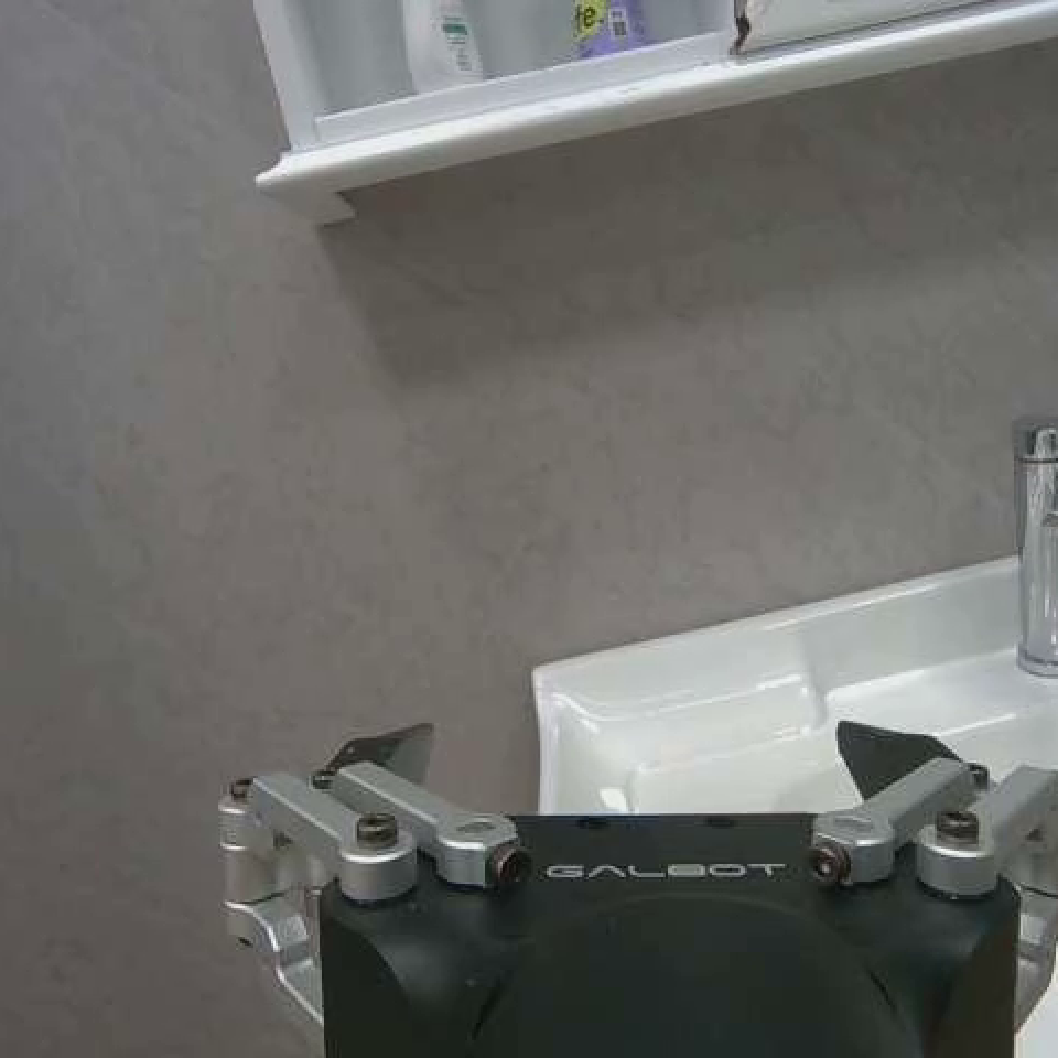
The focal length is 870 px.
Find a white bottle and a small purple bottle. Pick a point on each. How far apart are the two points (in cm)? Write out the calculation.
White bottle: at (444, 56), depth ≈ 53.1 cm
Small purple bottle: at (605, 34), depth ≈ 53.2 cm
Offset across the image ≈ 10.0 cm
Depth offset = 53.2 - 53.1 = 0.1 cm
Straight-line distance = sqrt(offset across the image^2 + depth offset^2) = sqrt(10.0^2 + 0.1^2) = 10.0 cm
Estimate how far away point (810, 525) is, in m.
0.695
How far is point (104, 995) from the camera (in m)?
0.754
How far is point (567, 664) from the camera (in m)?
0.693
